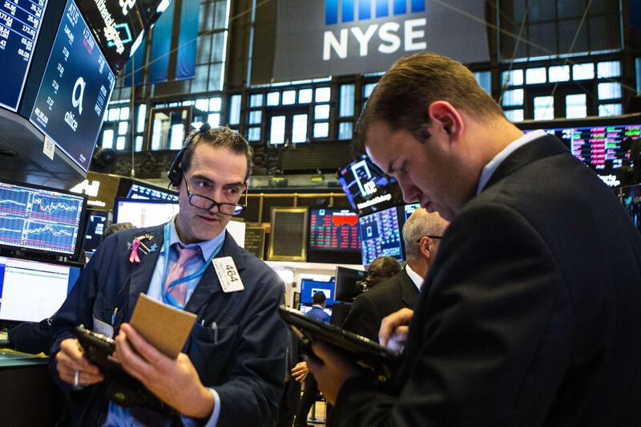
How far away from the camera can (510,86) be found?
46.1 feet

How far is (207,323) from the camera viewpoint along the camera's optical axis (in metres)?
1.63

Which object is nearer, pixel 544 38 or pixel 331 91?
pixel 544 38

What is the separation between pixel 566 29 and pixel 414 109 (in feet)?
44.8

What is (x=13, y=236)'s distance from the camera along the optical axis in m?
2.88

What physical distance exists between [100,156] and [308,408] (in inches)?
169

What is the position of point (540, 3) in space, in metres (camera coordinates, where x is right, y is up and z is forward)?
(5.62, 5.35, 13.07)

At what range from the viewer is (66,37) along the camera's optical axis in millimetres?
2932

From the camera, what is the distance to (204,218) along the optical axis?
1.82m

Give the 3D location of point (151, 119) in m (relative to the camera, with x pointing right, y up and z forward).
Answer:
(-5.47, 3.03, 16.59)

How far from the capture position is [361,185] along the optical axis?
6191 mm

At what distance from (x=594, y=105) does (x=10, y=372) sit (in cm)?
1427

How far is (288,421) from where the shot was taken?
3.86m

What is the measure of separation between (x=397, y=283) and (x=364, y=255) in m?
3.38

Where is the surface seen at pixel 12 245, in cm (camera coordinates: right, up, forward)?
(-172, -18, 286)

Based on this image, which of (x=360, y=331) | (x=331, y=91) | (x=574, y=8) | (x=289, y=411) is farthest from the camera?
(x=331, y=91)

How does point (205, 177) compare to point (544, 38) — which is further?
point (544, 38)

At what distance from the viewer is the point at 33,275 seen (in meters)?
2.72

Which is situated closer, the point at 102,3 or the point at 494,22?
the point at 102,3

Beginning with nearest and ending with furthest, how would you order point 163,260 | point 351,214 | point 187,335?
point 187,335, point 163,260, point 351,214

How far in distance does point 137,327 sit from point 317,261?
9.50 m

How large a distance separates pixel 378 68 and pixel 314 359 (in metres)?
4.15

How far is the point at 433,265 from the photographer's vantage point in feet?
3.01
